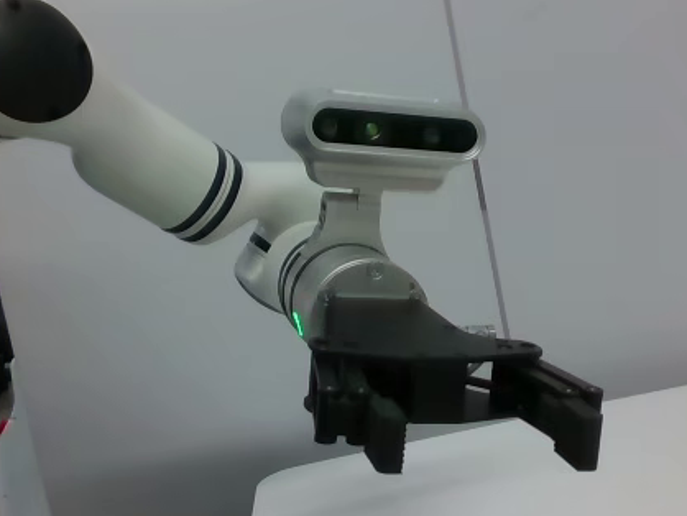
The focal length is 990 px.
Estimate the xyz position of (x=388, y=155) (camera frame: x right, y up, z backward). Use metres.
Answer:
(0.024, 0.054, -0.517)

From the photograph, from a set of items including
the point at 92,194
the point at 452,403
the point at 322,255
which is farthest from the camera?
the point at 92,194

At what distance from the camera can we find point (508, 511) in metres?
0.640

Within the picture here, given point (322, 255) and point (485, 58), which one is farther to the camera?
point (485, 58)

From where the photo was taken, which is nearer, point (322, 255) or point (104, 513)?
point (322, 255)

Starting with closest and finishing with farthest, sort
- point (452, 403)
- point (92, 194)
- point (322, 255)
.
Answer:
point (452, 403)
point (322, 255)
point (92, 194)

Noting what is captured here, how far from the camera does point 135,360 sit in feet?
2.773

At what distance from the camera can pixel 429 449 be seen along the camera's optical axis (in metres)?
0.785

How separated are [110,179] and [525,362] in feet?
0.812

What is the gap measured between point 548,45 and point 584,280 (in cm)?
20.5

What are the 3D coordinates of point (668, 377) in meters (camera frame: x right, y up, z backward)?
(0.286, -0.105, -0.880)

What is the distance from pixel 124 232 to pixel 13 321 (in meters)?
0.119

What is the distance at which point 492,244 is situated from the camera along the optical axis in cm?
86.4

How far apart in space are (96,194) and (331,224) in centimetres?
33.4

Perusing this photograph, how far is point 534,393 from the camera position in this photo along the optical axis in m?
0.448

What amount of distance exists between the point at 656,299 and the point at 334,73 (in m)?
0.343

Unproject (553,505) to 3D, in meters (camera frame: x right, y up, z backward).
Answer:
(0.133, -0.157, -0.638)

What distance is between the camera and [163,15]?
0.831 metres

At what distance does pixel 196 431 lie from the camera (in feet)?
2.802

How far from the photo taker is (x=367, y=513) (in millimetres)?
683

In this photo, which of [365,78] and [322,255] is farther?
[365,78]

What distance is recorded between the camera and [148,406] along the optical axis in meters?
0.851

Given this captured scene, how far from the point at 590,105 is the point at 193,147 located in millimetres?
415
